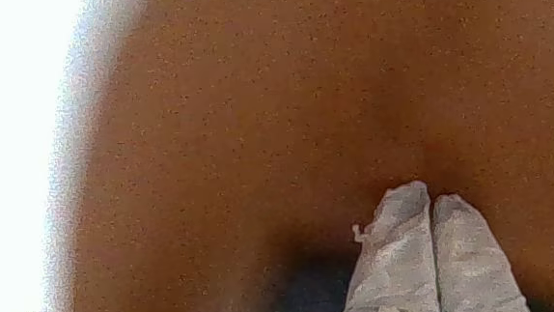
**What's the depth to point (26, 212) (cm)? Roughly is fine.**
The depth is 19 centimetres.

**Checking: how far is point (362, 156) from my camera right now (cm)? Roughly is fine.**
Around 16 centimetres.

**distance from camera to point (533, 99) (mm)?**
It's 153 millimetres away.

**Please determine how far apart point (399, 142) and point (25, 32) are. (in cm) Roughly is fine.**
Approximately 10 centimetres.

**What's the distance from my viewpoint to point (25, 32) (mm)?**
182 millimetres, roughly.

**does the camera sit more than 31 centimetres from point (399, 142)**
nope

